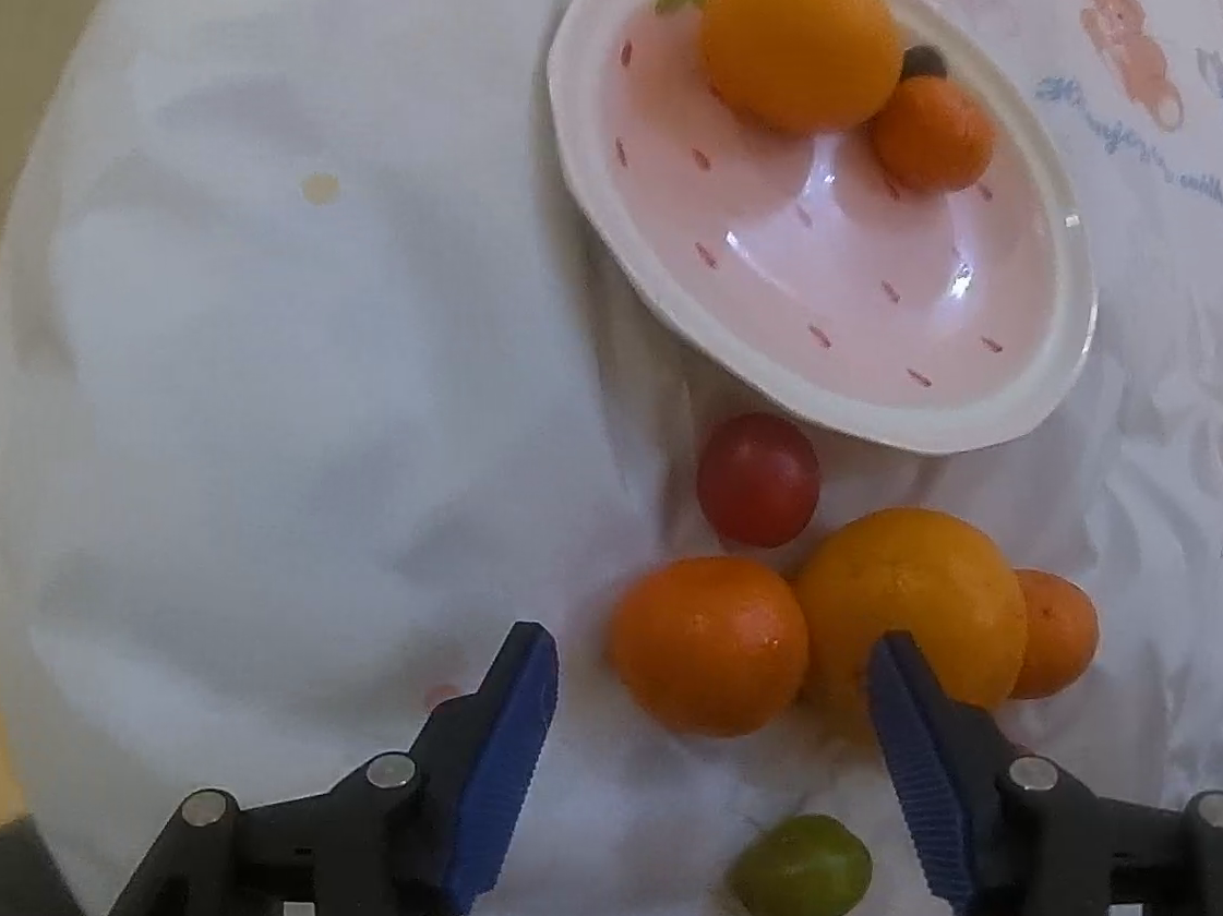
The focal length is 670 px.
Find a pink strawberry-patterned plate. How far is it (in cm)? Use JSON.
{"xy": [933, 324], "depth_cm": 21.0}
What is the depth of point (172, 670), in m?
0.105
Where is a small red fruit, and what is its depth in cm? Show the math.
Position in the image: (757, 482)
Opposite edges: (699, 468), (818, 492)
Span in pixels = sqrt((818 - 699)^2 + (492 - 468)^2) = 121 px
Physical span: about 3.0 cm
Distance from the camera = focal length * physical span / span in pixels = 670 * 3.0 / 121 = 16.6 cm
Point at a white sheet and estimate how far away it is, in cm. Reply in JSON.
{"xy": [290, 447], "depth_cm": 12.3}
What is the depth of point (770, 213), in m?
0.195
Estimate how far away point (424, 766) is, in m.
0.078
